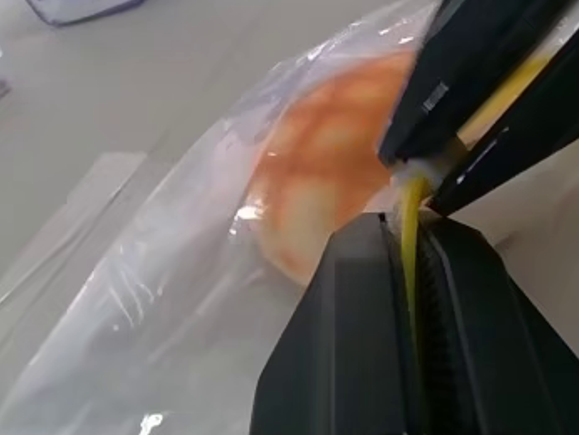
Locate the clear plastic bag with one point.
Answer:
(134, 380)

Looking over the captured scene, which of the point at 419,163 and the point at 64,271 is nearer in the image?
the point at 419,163

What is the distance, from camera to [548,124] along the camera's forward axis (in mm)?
84

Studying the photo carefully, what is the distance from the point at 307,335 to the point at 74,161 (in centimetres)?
28.4

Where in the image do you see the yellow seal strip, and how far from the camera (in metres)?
(412, 216), 0.094 metres

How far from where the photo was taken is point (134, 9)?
1.509 ft

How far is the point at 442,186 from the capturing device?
0.306 ft

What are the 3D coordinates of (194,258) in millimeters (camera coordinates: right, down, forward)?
(-32, 14, 234)

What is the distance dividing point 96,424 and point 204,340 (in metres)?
0.039

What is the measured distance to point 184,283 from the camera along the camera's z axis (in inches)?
8.89

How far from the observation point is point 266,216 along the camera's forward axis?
0.197m

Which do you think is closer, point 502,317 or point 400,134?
point 502,317

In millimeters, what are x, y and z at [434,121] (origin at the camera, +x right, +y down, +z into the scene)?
(20, -13, 88)

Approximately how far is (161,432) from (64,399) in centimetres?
4.5

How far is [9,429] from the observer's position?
0.216 meters

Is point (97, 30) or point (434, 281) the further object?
point (97, 30)

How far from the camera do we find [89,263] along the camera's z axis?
0.262m

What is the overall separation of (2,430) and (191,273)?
0.249ft

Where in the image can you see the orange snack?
(335,151)

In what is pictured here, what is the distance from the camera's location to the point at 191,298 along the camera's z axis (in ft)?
0.717
